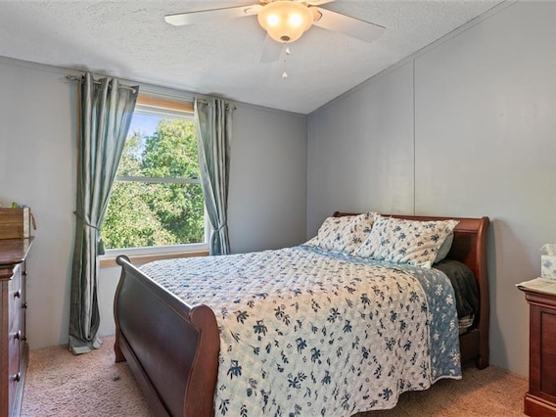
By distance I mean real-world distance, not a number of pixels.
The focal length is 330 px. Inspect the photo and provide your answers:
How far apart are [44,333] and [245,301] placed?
7.58 feet

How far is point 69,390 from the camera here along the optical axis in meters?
2.12

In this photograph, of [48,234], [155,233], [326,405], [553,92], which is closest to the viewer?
[326,405]

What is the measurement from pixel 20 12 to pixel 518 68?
3.30 m

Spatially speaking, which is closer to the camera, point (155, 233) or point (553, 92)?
point (553, 92)

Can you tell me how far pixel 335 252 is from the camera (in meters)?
2.95

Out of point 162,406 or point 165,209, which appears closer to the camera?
point 162,406

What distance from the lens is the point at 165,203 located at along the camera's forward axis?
11.4 feet

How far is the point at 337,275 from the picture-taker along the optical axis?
200cm

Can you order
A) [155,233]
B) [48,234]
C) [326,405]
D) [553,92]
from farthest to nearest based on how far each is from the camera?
[155,233]
[48,234]
[553,92]
[326,405]

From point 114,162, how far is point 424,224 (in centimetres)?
271

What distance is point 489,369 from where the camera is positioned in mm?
2255

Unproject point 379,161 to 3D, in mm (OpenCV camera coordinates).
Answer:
(1013, -475, 3246)

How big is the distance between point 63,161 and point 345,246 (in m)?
2.59

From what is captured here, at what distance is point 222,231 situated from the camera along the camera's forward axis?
11.6 feet

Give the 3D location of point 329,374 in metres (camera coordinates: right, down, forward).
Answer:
(0.24, 0.79, 1.55)

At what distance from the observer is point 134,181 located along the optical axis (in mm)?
3294

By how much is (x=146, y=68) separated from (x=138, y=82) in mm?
353

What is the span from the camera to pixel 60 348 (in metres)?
2.78

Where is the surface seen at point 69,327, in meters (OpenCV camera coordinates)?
(-1.82, 1.04, 2.88)

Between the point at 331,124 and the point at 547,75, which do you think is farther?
the point at 331,124

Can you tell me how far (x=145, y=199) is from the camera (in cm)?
336

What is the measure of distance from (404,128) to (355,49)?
32.9 inches
